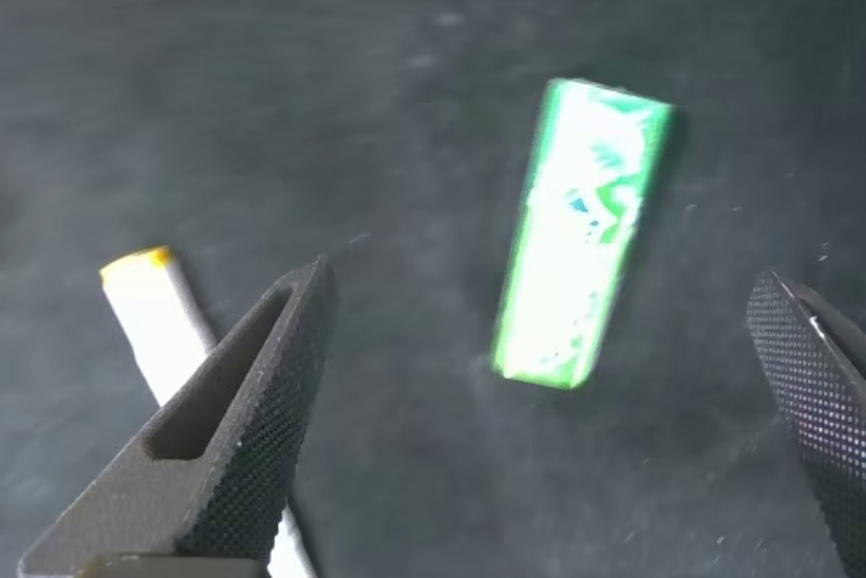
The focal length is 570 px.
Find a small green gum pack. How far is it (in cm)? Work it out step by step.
Position in the image: (581, 230)
Edges: (535, 382), (614, 89)
Apparent size = √((614 − 535)² + (382 − 89)²) = 303 px
True size ≈ 8.0 cm
Depth = focal length × true size ÷ apparent size = 570 × 8.0 ÷ 303 = 15.0 cm
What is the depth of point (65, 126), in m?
0.17
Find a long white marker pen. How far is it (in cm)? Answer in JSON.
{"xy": [163, 324], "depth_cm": 17.9}
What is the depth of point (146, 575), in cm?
6.2
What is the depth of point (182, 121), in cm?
16.2
